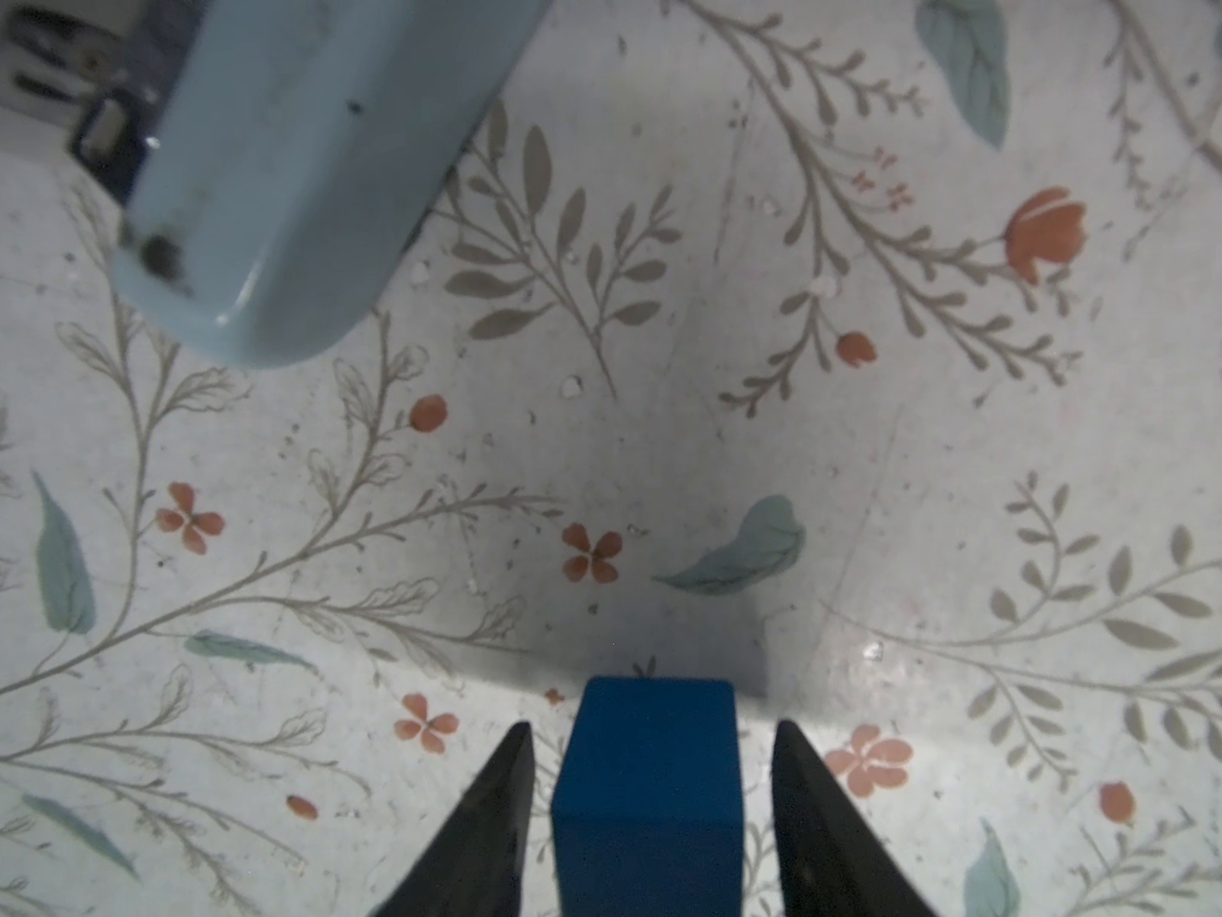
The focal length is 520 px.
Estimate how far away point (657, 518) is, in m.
0.095
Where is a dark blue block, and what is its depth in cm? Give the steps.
Position in the image: (647, 797)
Edge pixels: (554, 797), (741, 797)
Size in pixels = 741 - 554 = 187 px
Real size: about 2.9 cm
Distance from the camera = focal length * real size / size in pixels = 520 * 2.9 / 187 = 8.1 cm
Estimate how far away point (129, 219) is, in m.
0.061
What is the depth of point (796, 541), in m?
0.094
